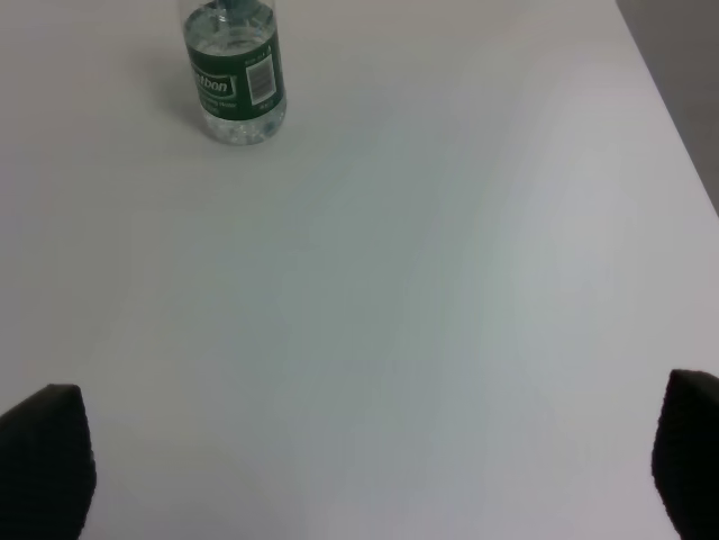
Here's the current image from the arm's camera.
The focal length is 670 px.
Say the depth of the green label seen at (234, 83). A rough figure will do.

447 millimeters

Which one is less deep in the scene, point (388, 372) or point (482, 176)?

point (388, 372)

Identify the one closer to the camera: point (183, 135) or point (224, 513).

point (224, 513)

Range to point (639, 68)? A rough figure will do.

539 millimeters

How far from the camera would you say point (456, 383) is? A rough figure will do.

372 millimeters

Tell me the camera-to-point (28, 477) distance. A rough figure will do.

97 millimeters

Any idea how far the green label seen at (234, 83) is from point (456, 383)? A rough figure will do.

241 millimeters

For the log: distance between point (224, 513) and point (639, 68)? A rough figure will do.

451 millimeters

